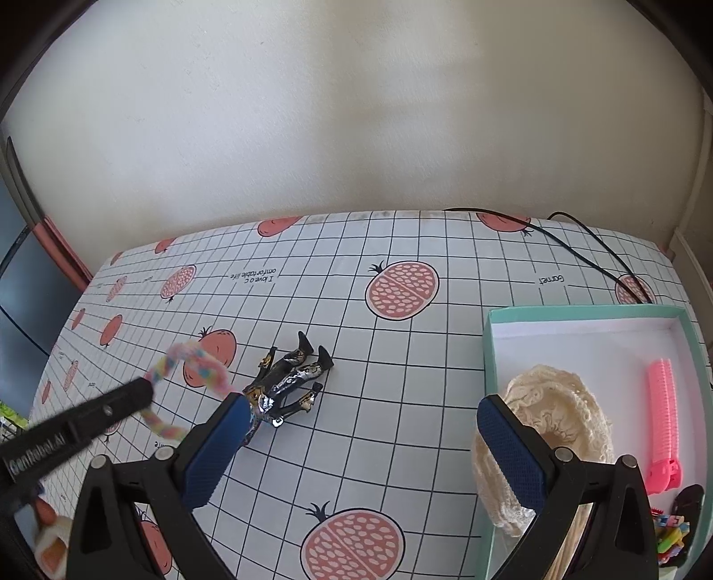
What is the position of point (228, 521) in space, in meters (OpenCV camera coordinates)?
(-0.100, 0.155, 0.144)

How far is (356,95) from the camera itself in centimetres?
25.8

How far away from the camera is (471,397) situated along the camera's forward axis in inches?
6.80

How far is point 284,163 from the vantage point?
361mm

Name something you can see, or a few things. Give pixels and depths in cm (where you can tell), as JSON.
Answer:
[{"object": "shallow mint-edged tray", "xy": [488, 357]}, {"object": "pink comb", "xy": [664, 423]}, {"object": "tablecloth", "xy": [401, 446], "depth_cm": 16.4}]

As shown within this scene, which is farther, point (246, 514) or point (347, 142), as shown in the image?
point (347, 142)

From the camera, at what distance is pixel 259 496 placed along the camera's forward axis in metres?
0.155

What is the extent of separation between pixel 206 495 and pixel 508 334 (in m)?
0.204

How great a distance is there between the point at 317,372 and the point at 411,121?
30.8cm

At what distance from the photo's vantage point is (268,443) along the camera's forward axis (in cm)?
18.0

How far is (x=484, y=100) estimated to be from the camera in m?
0.224

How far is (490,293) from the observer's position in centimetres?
21.9

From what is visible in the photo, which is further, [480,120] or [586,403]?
[480,120]

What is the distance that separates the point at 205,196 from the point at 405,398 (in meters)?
0.504

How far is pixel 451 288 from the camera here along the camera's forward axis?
0.758 ft

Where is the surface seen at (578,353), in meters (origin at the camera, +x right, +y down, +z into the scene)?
(0.167, 0.029, 0.162)

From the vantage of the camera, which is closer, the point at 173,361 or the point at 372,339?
the point at 173,361

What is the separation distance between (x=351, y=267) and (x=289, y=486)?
0.673 feet
